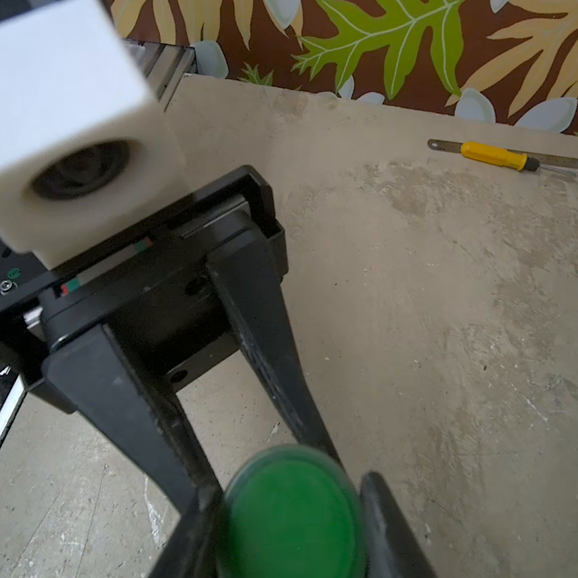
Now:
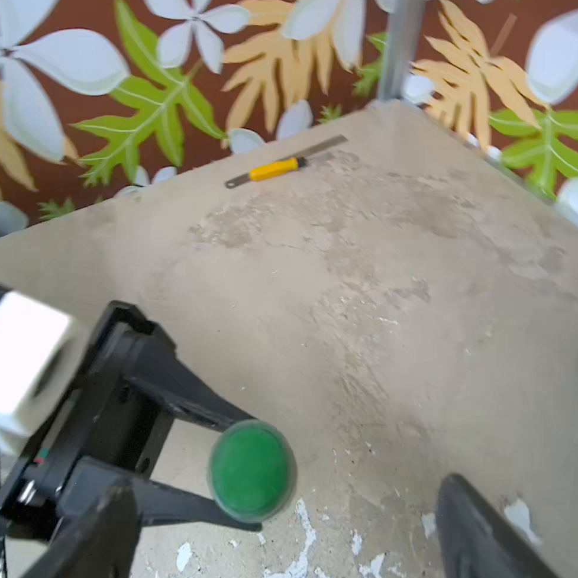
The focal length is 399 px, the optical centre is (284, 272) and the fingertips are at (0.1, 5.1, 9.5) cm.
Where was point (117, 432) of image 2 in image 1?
[164, 323]
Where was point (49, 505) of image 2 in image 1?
[42, 350]
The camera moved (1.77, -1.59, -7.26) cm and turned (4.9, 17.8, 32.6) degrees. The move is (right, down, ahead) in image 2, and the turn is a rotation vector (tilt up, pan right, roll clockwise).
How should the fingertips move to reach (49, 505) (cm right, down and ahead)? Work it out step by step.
Same point in image 1: (42, 350)
Lens distortion: small
Without the rotation = (42, 350) rotated by (-4.9, -17.8, -32.6) degrees = (-53, 609)
Shift in y = 609 − 505 = 104 px
Pixels from centre = 609 − 272 = 337 px
Depth = (focal length × move down − pixels from centre × move ahead) / shift = (399 × (-1.59) − 337 × (-7.26)) / 104 = (-634.41 − (-2446.62)) / 104 = 1812.21 / 104 = 17.4 cm
Right of the camera ≈ -10.2 cm
Down from the camera ≈ 9.5 cm
From the fingertips = (right, down, depth) − fingertips = (-10.2, 9.5, 17.4) − (0.1, 5.1, 9.5) = (-10.3, 4.4, 7.9) cm
Is that point where the fingertips would close? no
